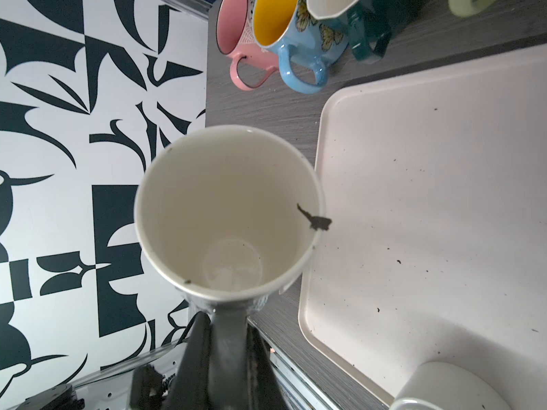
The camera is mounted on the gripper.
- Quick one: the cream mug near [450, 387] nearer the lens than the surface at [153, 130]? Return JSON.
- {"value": true}
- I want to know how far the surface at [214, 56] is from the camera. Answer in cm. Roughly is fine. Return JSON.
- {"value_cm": 60}
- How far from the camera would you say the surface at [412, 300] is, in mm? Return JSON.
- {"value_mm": 305}
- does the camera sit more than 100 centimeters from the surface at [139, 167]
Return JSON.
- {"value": false}
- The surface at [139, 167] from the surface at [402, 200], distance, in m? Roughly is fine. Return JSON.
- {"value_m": 0.62}
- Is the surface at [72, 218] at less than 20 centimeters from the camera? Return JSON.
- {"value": false}
